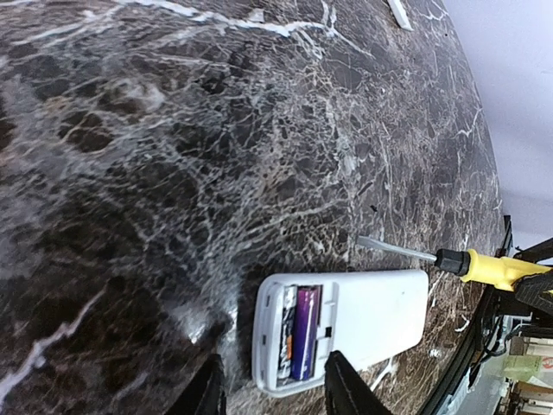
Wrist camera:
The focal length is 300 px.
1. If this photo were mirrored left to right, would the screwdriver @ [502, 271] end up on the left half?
Yes.
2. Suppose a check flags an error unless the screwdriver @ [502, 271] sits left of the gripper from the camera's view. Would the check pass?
No.
